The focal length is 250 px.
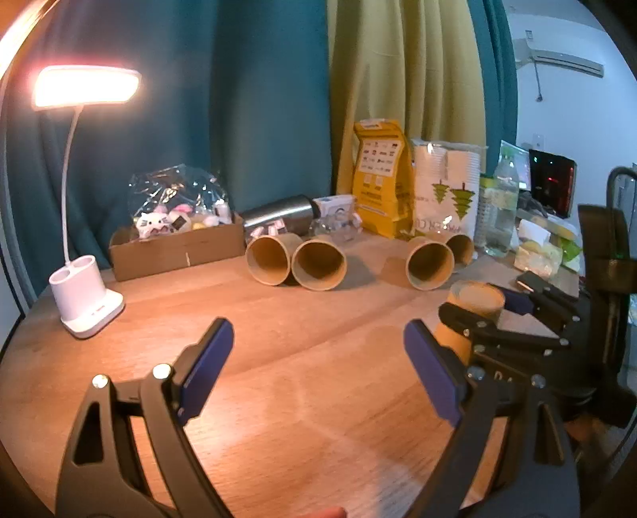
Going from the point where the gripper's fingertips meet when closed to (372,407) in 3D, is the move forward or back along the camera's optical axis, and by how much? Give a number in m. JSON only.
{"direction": "forward", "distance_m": 0.039}

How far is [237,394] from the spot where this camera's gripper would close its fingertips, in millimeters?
115

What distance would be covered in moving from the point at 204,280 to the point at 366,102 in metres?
0.55

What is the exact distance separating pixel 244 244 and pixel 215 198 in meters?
0.12

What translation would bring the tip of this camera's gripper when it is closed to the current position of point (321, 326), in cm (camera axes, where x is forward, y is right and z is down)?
(13.9, 0.5, 4.0)

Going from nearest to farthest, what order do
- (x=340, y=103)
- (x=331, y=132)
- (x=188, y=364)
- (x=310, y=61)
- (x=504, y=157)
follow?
(x=188, y=364)
(x=504, y=157)
(x=310, y=61)
(x=340, y=103)
(x=331, y=132)

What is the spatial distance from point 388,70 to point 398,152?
1.014ft

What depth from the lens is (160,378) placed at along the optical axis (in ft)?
0.21

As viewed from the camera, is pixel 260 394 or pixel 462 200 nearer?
pixel 260 394

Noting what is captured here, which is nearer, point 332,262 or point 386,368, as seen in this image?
point 386,368

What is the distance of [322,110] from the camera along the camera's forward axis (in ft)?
1.63

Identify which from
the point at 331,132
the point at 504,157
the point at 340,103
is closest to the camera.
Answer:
the point at 504,157

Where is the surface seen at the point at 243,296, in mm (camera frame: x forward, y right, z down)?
(322, -102, 50)

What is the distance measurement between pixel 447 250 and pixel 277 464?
326 millimetres

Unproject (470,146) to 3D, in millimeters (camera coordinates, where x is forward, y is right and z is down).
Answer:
(375, 302, -224)

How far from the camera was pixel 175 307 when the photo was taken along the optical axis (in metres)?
0.29

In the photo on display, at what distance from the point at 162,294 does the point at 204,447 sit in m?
0.25

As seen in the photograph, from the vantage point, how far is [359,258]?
44.2 centimetres

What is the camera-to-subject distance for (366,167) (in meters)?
0.54

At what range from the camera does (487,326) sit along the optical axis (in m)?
0.13

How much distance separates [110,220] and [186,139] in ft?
0.74

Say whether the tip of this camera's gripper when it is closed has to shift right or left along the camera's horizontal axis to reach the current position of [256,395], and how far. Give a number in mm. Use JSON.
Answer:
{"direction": "left", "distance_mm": 51}

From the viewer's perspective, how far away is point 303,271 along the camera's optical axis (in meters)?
0.35

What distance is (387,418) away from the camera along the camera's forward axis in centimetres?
15.9

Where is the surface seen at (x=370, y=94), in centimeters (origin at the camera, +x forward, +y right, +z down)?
(51.1, 13.6, -42.3)

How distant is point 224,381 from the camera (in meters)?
0.19

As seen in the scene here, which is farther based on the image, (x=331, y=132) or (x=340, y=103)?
(x=331, y=132)
